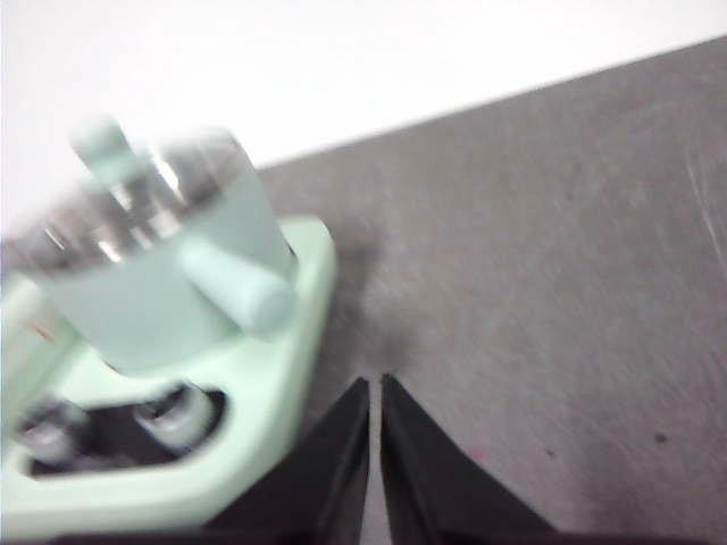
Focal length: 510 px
Q1. Am I, at my fingertips, closer than 30 centimeters to the steamer located at 159,284?
A1. Yes

